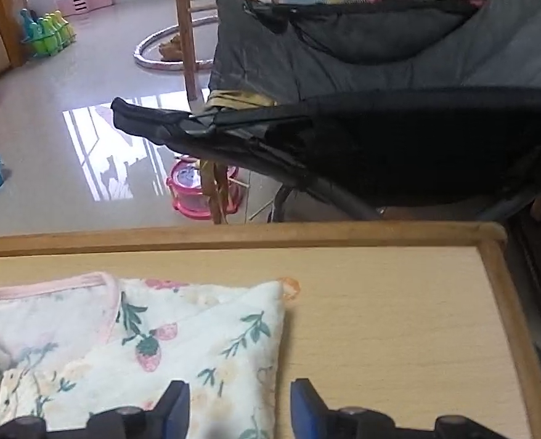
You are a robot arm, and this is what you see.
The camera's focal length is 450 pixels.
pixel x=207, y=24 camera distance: 243.1 cm
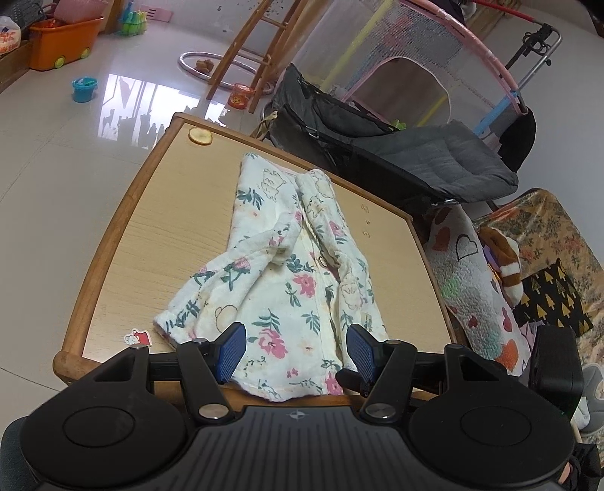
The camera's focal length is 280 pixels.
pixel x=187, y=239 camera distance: 25.6 cm
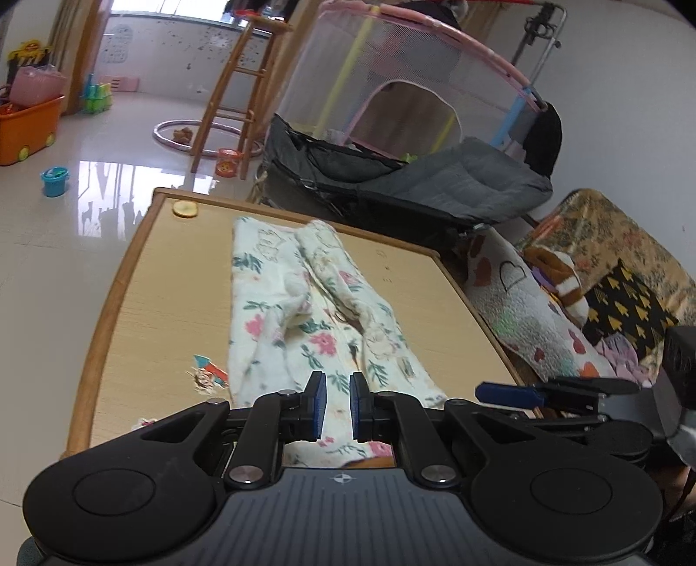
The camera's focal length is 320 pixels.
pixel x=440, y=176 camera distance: 104.6 cm
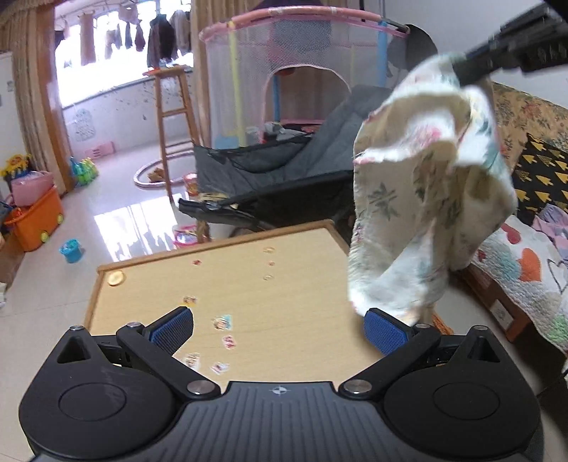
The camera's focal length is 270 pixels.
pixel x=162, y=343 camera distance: 10.2 cm
